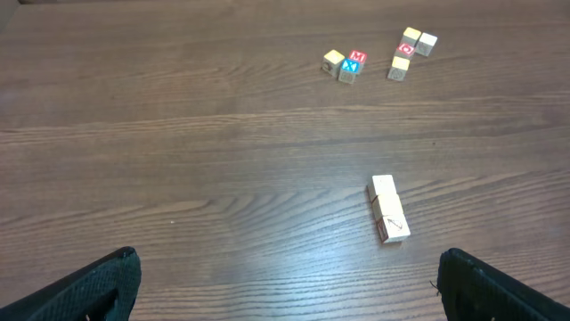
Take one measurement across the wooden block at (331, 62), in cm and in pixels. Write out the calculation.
True span ≈ 3.9 cm
Edges: (328, 71), (336, 51)
Span in the image = √((336 - 328)² + (71 - 51)²) = 22 px
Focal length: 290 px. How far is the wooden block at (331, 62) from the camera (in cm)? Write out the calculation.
Depth = focal length · true span / span in the image = 290 · 3.9 / 22 = 51.4 cm
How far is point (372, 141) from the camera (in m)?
0.490
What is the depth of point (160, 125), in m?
0.494
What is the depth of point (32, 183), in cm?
43.7
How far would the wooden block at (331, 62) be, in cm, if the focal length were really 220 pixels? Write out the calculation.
Depth = focal length · true span / span in the image = 220 · 3.9 / 22 = 39.0 cm
